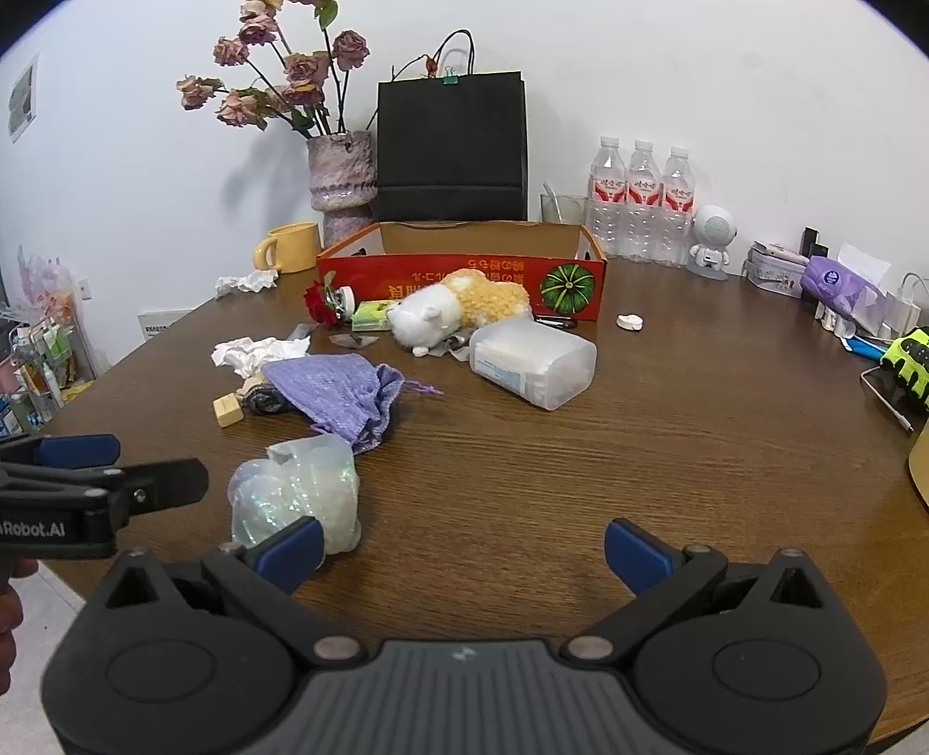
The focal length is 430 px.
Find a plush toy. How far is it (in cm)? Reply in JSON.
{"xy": [465, 299], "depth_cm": 39.9}
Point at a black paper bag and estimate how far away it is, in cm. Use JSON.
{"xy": [450, 143], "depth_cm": 60.2}
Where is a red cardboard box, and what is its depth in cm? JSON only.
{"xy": [388, 261], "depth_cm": 44.9}
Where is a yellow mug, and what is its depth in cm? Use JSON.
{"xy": [291, 247], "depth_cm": 65.6}
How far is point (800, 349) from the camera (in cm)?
42.2
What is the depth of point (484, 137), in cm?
58.2
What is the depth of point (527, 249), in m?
0.63
